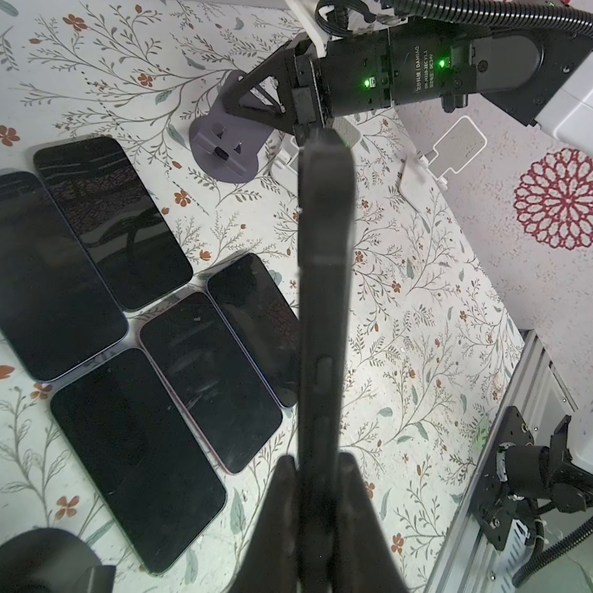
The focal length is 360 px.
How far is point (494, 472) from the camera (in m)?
0.510
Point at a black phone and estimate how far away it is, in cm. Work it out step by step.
Position in the image: (116, 413)
Edges: (91, 371), (192, 541)
Apparent size = √((192 − 91)² + (541 − 371)²) = 198 px
True size ≈ 14.4 cm
Depth = focal length × true size ÷ apparent size = 360 × 14.4 ÷ 198 = 26.2 cm
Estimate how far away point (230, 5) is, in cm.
51.7
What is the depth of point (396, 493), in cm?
41.1
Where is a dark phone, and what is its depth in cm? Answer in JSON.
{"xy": [9, 240], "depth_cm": 26.6}
